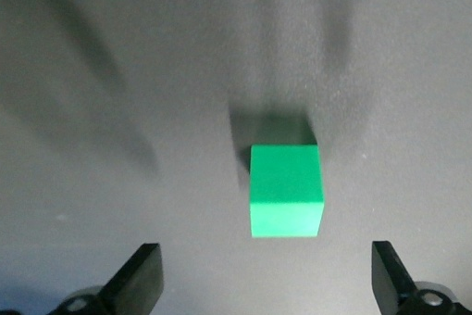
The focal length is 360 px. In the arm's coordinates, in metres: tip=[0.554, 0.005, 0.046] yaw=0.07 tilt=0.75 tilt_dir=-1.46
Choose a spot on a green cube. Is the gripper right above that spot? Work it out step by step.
Green cube: at (286, 181)
Where the gripper would land: (267, 229)
Error right in the image: about 0.010 m
Error up in the image: about 0.021 m
Image right, in the arm's axes = (cos(yaw), sin(yaw)) = (cos(0.07), sin(0.07)) = (0.998, 0.070)
Image up, in the arm's axes = (-sin(yaw), cos(yaw)) = (-0.070, 0.998)
Move = error right * image right + error up * image up = 0.010 * (0.998, 0.070) + 0.021 * (-0.070, 0.998) = (0.009, 0.022) m
Goal = tip + move = (0.554, 0.005) + (0.009, 0.022) = (0.563, 0.027) m
Length of the move = sqrt(0.009^2 + 0.022^2) = 0.024 m
Lined up (within 0.02 m)? 0.024 >= 0.02, so no
